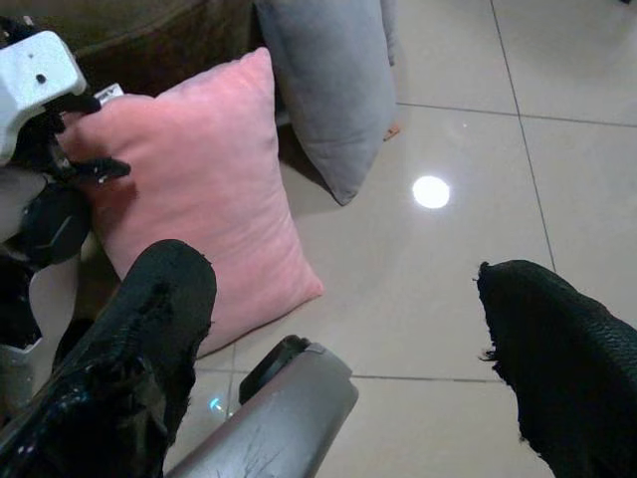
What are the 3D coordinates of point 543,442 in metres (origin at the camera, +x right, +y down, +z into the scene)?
(0.045, 0.041, 0.080)

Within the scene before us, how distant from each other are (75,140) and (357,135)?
0.41 m

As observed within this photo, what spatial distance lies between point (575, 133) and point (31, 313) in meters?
1.03

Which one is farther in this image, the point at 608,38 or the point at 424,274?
the point at 608,38

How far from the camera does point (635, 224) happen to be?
0.82 meters

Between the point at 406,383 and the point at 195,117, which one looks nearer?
the point at 195,117

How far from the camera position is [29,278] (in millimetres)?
420

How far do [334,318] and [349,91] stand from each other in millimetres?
359

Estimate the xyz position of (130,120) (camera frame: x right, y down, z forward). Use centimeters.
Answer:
(-18.5, -11.4, 40.6)

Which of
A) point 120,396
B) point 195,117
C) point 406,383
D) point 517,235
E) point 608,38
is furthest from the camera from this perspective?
point 608,38

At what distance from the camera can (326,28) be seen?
508 millimetres

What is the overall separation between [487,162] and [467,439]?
0.52 m

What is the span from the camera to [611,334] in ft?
0.22

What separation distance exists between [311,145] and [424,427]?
477 millimetres

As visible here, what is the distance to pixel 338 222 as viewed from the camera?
0.74 m

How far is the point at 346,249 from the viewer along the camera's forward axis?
72.3cm

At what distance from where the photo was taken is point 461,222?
773 mm

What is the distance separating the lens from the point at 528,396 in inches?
3.30

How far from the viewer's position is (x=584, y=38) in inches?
39.61

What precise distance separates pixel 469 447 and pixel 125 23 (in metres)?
0.71

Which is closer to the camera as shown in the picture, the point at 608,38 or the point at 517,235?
the point at 517,235

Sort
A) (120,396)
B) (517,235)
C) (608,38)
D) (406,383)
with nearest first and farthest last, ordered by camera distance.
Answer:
(120,396), (406,383), (517,235), (608,38)

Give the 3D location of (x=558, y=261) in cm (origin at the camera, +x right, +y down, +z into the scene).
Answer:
(46.3, 5.0, 76.9)
